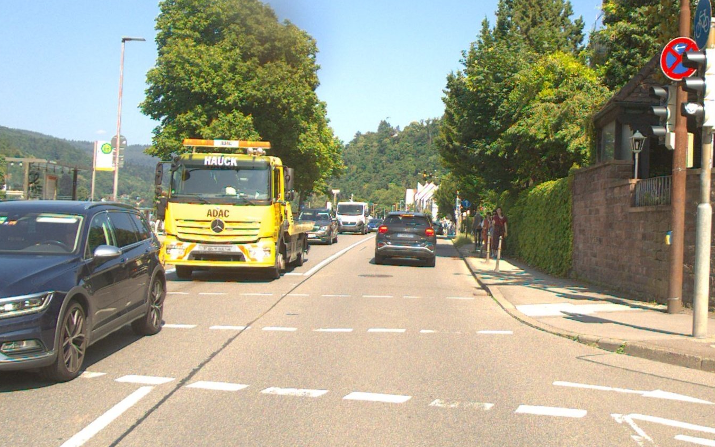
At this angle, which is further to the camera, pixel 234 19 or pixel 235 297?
pixel 234 19

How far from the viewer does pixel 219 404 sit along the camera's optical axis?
270 inches

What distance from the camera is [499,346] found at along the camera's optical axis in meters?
9.42

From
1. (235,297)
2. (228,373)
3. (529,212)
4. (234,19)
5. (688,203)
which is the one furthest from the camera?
(234,19)

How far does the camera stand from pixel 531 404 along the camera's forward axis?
667 centimetres

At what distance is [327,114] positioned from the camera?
69644mm

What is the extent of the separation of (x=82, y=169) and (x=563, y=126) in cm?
1581

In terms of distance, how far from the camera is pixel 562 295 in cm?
1502

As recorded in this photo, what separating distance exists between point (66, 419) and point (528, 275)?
15628 millimetres

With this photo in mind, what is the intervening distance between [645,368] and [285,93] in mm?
55031

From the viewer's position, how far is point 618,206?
52.7 feet

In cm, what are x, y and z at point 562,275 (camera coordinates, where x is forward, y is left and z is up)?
(2068, -500, -123)

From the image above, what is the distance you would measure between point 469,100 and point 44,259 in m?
24.5

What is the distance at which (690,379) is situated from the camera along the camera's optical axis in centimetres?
750

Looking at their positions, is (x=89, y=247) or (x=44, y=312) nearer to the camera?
(x=44, y=312)

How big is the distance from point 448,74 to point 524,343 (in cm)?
2826

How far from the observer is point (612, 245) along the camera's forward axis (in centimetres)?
1651

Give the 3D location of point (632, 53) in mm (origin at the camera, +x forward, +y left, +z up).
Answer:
(26740, -8788, 5175)

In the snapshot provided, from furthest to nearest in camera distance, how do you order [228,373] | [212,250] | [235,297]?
[212,250] > [235,297] > [228,373]

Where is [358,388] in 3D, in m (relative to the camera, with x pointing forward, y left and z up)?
(7.24, -0.01, -1.32)

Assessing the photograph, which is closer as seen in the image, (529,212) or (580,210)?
(580,210)

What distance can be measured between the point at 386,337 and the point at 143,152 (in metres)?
56.9

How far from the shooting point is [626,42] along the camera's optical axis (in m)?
26.9
